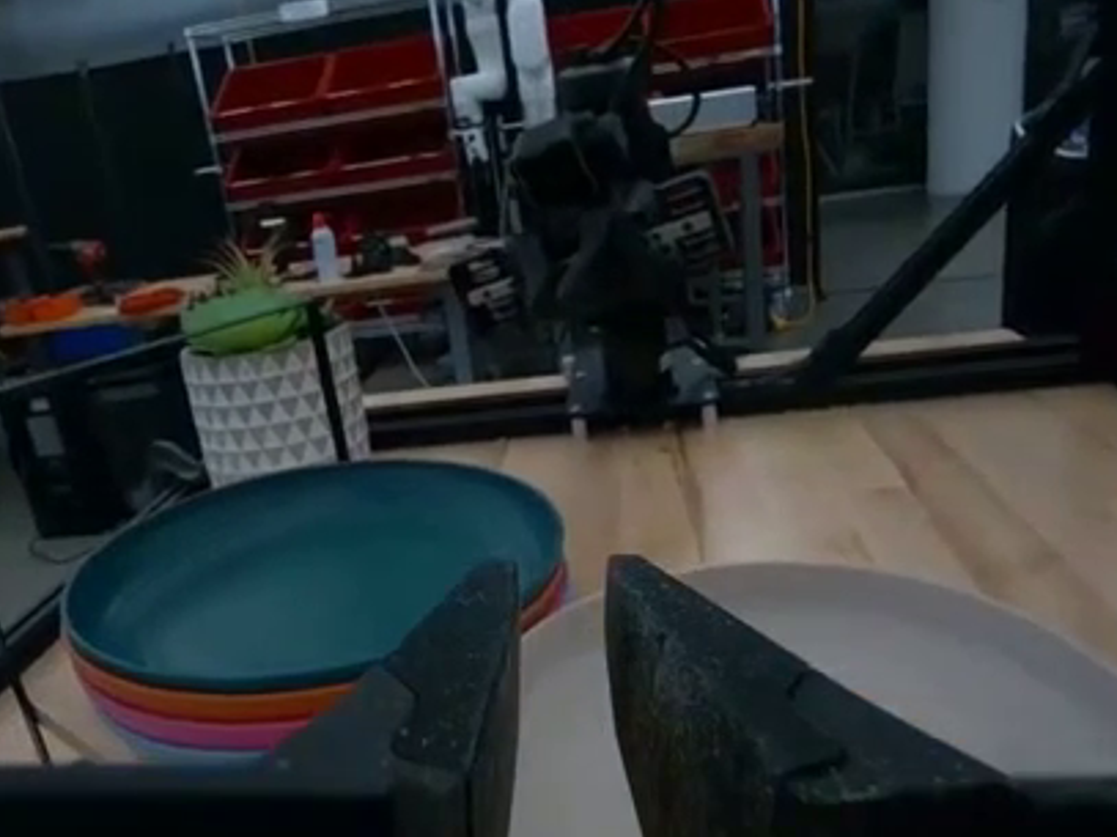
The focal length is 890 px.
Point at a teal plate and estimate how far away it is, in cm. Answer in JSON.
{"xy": [264, 588], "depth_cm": 40.2}
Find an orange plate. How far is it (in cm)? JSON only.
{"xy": [198, 703], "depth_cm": 29.1}
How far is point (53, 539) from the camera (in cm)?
322.8
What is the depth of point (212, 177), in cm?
455.1
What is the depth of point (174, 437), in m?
3.013
